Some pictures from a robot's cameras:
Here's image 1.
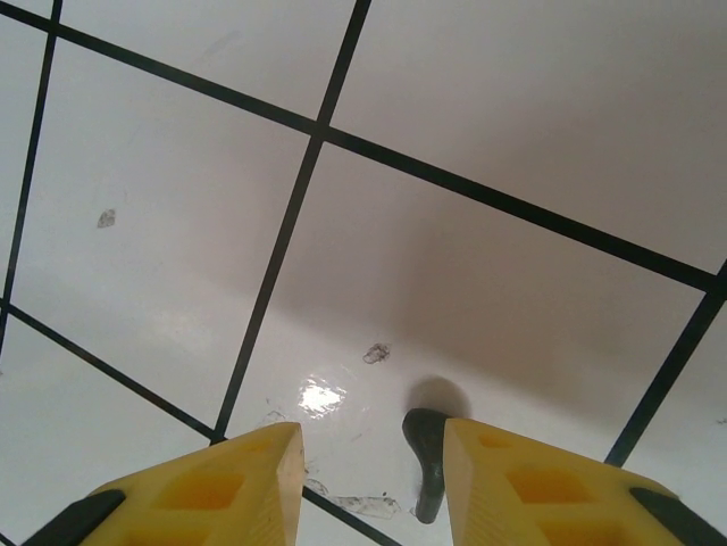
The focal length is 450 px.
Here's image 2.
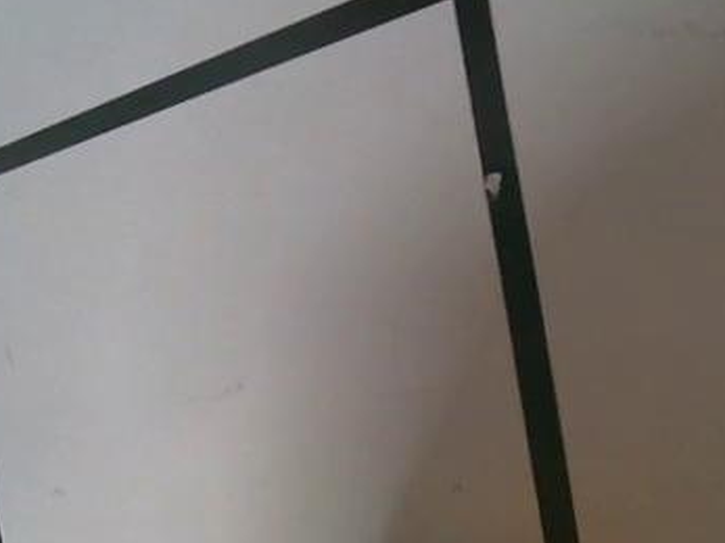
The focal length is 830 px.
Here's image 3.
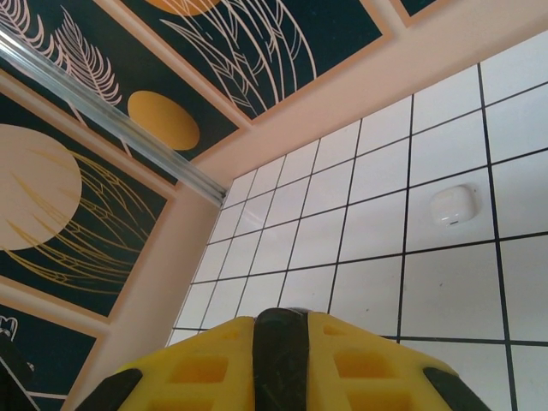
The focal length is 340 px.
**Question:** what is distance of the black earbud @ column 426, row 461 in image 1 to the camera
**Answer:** Estimated at 11.4 cm.

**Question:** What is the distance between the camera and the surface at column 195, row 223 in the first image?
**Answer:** Estimated at 13.5 cm.

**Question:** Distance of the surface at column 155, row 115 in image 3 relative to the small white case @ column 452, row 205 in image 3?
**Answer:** Around 65.4 cm, point to point.

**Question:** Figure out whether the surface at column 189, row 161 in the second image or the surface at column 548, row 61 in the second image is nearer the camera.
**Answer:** It's the surface at column 548, row 61 in the second image.

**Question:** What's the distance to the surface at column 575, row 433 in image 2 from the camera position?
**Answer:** Maybe 8.4 cm.

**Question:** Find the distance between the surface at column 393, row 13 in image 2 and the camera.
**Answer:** Approximately 9.3 cm.

